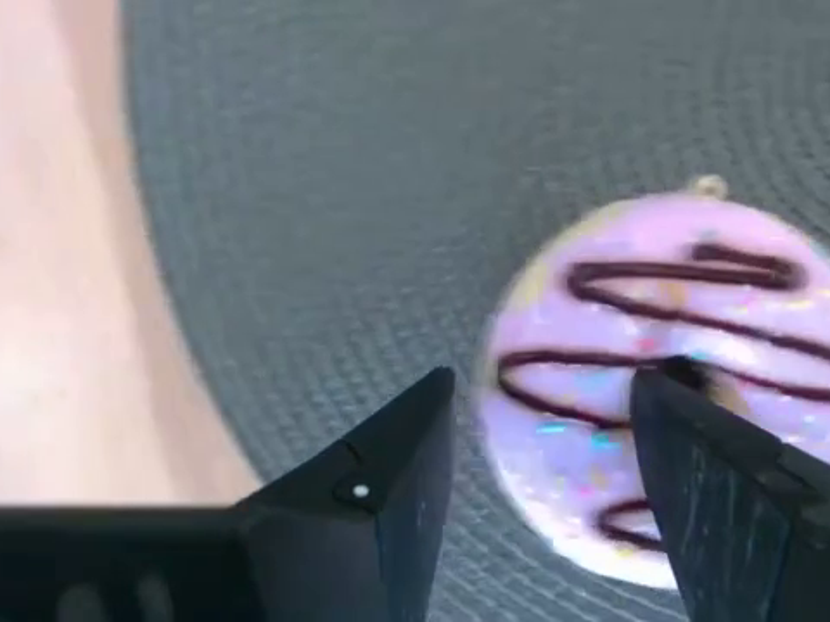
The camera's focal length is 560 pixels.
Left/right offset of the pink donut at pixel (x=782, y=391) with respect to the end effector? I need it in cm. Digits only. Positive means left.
-3.4
